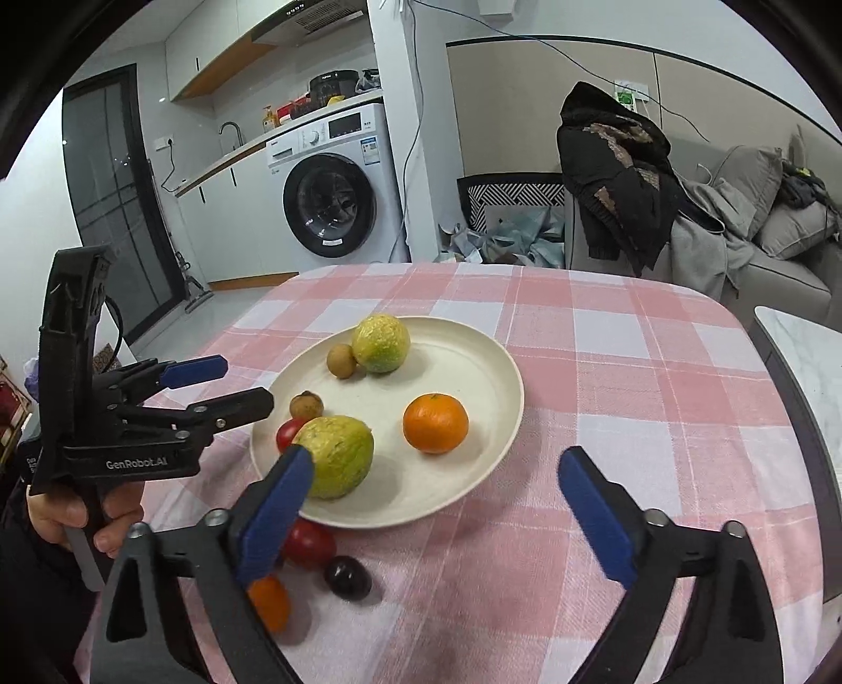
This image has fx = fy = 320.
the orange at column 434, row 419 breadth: 0.033 m
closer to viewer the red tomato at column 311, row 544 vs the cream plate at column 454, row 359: The red tomato
